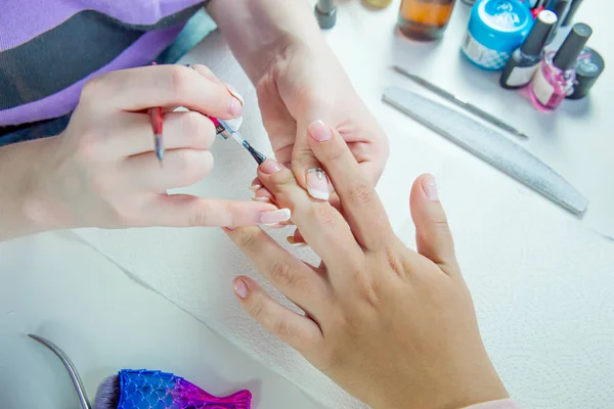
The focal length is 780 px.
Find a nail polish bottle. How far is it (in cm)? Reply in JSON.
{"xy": [559, 70], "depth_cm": 55.5}
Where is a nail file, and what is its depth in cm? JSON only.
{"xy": [487, 146], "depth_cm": 55.7}
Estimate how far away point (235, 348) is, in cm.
48.5
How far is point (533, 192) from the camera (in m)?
0.55
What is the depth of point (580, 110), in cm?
58.3
